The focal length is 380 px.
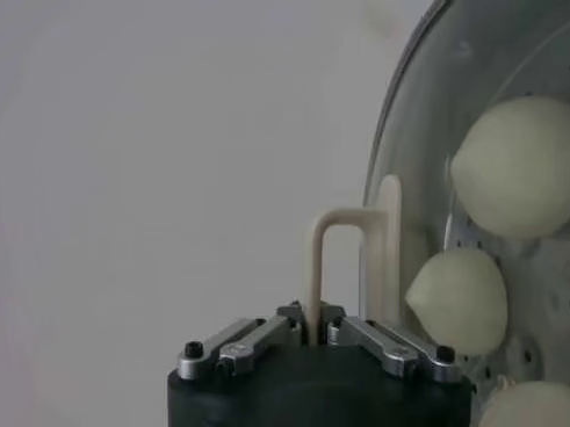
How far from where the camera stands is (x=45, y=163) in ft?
1.59

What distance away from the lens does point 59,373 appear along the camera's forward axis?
0.47 m

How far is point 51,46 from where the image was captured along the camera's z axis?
49.8 centimetres

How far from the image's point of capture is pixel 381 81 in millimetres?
513

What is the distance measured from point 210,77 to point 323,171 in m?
0.19

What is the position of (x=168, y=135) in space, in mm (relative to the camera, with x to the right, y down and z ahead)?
(-151, -102, 501)

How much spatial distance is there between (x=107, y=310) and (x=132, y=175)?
6.76 inches

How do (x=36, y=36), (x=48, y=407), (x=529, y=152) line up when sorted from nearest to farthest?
1. (x=529, y=152)
2. (x=48, y=407)
3. (x=36, y=36)

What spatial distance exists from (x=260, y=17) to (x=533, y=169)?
1.437ft

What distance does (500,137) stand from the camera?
0.20 metres

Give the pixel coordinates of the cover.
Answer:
(409, 139)

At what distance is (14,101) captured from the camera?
48.8 centimetres

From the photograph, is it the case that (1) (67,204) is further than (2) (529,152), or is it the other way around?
(1) (67,204)

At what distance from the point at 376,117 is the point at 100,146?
361mm

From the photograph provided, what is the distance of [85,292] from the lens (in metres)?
0.48

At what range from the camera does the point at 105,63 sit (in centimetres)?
50.2

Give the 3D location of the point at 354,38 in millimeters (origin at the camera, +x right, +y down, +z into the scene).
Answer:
(95, -238, 517)
